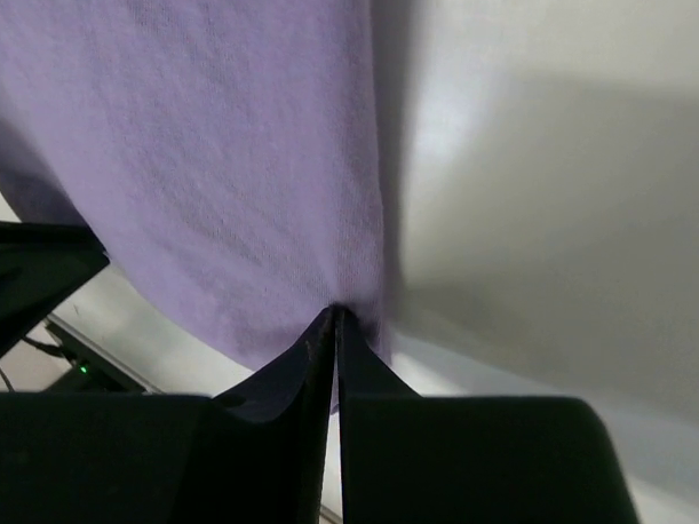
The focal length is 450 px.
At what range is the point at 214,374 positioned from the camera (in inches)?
11.15

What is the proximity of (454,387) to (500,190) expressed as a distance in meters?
0.075

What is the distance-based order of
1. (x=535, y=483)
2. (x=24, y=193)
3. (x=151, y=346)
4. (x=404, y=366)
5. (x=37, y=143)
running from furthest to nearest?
(x=151, y=346) > (x=24, y=193) > (x=37, y=143) > (x=404, y=366) > (x=535, y=483)

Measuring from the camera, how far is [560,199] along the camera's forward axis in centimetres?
8.3

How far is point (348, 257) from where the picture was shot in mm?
131

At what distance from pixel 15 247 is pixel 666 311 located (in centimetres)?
25.3

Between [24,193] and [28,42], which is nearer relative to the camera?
[28,42]

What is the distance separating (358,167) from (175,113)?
69mm

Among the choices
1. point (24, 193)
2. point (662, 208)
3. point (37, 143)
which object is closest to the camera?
point (662, 208)

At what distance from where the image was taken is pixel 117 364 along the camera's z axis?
0.467 metres

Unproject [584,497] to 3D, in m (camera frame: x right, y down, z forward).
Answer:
(0.016, 0.016, 0.029)

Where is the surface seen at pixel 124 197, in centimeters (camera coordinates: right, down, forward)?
(-9.7, -2.8, 19.4)

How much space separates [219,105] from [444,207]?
7.1 centimetres

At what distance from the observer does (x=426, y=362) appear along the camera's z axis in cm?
14.1

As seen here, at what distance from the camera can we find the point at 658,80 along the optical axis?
6.4 cm

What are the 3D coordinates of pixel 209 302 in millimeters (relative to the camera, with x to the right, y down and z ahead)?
(-65, 19, 209)

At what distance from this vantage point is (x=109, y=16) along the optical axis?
5.08 inches

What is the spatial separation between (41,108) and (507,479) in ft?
0.740

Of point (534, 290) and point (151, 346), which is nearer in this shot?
point (534, 290)

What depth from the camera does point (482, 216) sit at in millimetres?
96

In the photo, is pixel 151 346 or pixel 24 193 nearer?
pixel 24 193

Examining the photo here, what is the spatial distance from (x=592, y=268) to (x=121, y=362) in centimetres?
46.1

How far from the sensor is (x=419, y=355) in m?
0.141
